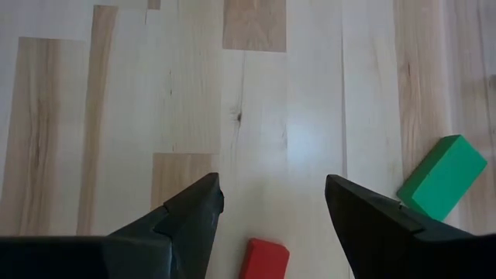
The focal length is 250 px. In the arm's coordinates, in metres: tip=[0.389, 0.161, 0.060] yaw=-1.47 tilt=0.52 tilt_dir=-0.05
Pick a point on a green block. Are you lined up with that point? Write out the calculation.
Green block: at (442, 177)
Where the gripper would land: (260, 182)
Offset right in the picture ≈ 0.124 m
Offset up in the picture ≈ 0.004 m
Picture right, in the arm's axes = (cos(yaw), sin(yaw)) = (cos(-1.47), sin(-1.47)) = (0.101, -0.995)
Picture up, in the arm's axes = (-sin(yaw), cos(yaw)) = (0.995, 0.101)
Move = offset right × picture right + offset up × picture up = 0.124 × (0.101, -0.995) + 0.004 × (0.995, 0.101) = (0.017, -0.123) m
Goal = tip + move = (0.389, 0.161) + (0.017, -0.123) = (0.406, 0.038) m
Length of the move = √(0.017² + (-0.123)²) = 0.124 m
Lined up (within 0.02 m)? 0.124 ≥ 0.02, so no
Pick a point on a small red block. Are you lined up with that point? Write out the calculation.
Small red block: at (264, 260)
Where the gripper would land: (260, 182)
Offset right in the picture ≈ 0.001 m
Offset up in the picture ≈ -0.045 m
Picture right, in the arm's axes = (cos(yaw), sin(yaw)) = (cos(-1.47), sin(-1.47)) = (0.101, -0.995)
Picture up, in the arm's axes = (-sin(yaw), cos(yaw)) = (0.995, 0.101)
Move = offset right × picture right + offset up × picture up = 0.001 × (0.101, -0.995) + (-0.045) × (0.995, 0.101) = (-0.045, -0.006) m
Goal = tip + move = (0.389, 0.161) + (-0.045, -0.006) = (0.344, 0.155) m
Length of the move = √((-0.045)² + (-0.006)²) = 0.045 m
Lined up (within 0.02 m)? 0.045 ≥ 0.02, so no
